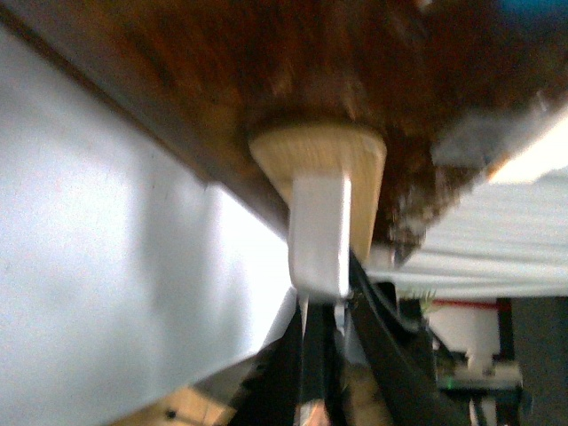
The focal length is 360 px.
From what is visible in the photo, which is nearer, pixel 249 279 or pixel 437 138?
pixel 437 138

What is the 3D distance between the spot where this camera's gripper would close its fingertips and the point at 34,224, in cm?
16.4

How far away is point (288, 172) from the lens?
0.277 feet

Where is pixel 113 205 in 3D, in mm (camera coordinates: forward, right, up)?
(244, -118, 9)

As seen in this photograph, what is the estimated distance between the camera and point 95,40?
6.1 centimetres

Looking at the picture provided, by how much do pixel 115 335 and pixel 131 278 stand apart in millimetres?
42

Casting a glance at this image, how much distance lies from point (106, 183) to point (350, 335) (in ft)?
0.69

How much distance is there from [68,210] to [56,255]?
1.05 inches

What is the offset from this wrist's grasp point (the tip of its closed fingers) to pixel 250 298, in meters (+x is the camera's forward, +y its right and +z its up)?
(0.451, -0.060, -0.104)

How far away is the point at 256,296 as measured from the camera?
57.8cm

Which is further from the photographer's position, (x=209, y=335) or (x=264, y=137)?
(x=209, y=335)

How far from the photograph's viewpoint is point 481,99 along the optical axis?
0.06m

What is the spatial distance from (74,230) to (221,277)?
24.3 centimetres

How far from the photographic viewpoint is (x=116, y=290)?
0.25 metres

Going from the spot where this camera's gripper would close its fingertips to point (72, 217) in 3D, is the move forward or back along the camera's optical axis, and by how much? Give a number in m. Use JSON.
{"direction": "forward", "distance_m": 0.107}

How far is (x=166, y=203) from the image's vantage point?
312mm

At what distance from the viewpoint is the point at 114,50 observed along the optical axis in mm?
62

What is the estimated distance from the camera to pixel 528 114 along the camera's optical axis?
63 millimetres

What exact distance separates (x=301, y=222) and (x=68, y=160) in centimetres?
18.1

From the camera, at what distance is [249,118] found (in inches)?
2.85

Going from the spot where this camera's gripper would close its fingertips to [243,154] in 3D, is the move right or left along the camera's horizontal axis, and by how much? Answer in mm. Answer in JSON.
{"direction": "left", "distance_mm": 19}

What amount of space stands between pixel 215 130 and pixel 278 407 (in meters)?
0.06

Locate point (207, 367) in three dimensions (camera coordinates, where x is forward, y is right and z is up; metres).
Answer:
(0.407, -0.088, -0.173)

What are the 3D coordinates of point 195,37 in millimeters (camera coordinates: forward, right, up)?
(53, -13, 27)

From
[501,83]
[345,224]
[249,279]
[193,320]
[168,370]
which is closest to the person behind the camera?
[501,83]

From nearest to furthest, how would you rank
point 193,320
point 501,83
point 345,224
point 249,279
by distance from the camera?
1. point 501,83
2. point 345,224
3. point 193,320
4. point 249,279
